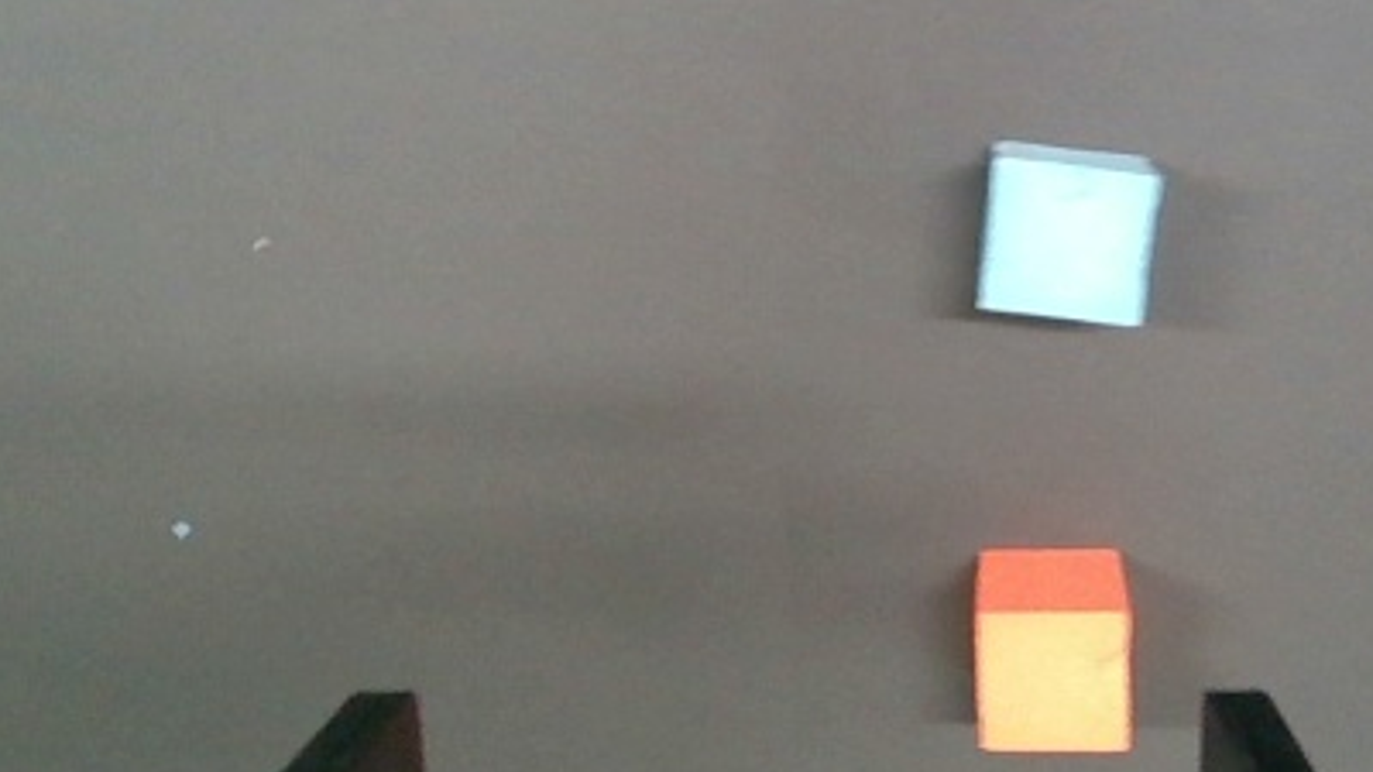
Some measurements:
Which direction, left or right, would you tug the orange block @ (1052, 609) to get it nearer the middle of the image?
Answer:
left
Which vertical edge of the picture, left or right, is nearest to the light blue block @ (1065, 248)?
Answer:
right
